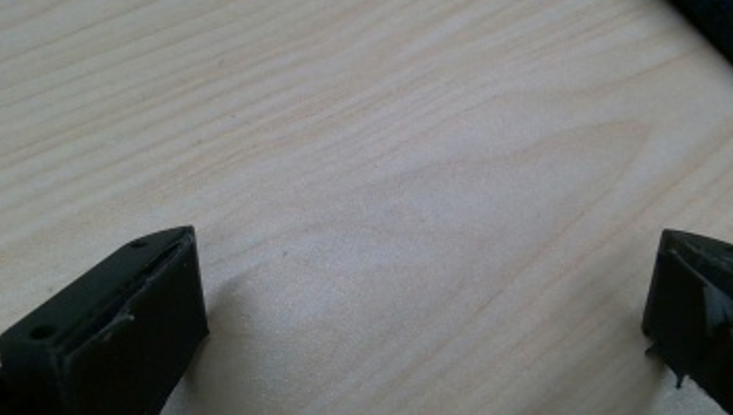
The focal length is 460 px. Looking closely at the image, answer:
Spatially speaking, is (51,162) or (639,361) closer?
(639,361)

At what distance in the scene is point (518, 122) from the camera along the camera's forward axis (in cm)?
13.1

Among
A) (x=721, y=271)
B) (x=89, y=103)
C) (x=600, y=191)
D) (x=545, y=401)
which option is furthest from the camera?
(x=89, y=103)

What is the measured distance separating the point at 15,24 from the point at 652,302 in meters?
0.20

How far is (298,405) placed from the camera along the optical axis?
10.0cm

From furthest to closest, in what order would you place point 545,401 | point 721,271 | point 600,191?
point 600,191 → point 545,401 → point 721,271

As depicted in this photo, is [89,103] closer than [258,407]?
No

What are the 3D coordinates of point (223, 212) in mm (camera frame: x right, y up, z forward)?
(-38, -1, 121)

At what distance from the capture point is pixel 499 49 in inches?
5.67

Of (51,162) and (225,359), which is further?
(51,162)

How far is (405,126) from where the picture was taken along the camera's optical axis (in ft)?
0.43

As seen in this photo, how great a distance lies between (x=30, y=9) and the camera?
6.24 inches

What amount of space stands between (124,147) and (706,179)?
163mm

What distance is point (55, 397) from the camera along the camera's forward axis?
0.06 meters

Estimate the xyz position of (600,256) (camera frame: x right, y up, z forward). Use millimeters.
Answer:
(59, -12, 112)

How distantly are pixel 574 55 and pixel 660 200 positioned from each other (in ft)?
0.17

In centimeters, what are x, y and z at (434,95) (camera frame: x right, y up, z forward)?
(2.1, 3.4, 13.7)

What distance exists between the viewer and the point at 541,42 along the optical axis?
145mm

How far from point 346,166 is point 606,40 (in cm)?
9.5

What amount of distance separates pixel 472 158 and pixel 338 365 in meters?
0.07

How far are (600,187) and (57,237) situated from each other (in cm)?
14.4

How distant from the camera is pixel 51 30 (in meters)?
0.15

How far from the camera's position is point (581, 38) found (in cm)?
14.5
